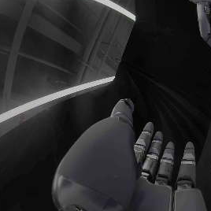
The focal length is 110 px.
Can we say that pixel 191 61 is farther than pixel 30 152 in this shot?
Yes

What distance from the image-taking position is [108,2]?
1.39 m

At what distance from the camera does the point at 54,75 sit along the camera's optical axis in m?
2.23

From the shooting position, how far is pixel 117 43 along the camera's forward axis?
3.07 metres

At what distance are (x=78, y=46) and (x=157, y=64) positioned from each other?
183.0cm

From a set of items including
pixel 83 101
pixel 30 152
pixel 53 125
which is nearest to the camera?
pixel 30 152

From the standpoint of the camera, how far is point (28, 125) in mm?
694

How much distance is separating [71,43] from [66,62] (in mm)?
369

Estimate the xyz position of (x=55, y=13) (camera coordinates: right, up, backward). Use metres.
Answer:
(-0.959, 1.369, -1.657)

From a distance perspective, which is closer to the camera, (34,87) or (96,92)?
(96,92)

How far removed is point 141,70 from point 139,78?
11.9cm

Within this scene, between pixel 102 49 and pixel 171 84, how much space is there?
2.14 m

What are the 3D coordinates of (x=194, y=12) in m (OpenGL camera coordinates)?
(0.949, 0.846, -0.761)

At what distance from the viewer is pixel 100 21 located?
2325 millimetres

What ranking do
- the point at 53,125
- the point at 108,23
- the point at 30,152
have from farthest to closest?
the point at 108,23 > the point at 53,125 > the point at 30,152

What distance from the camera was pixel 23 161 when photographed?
1.710 feet

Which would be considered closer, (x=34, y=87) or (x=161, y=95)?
(x=161, y=95)

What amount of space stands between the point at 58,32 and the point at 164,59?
1.91 m

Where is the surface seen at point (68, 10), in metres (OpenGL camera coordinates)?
(-0.775, 1.514, -1.807)

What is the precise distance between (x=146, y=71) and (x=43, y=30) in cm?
182.7

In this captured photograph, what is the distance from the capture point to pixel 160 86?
3.784 ft

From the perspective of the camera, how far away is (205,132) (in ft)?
2.40

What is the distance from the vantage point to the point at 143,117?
3.398ft
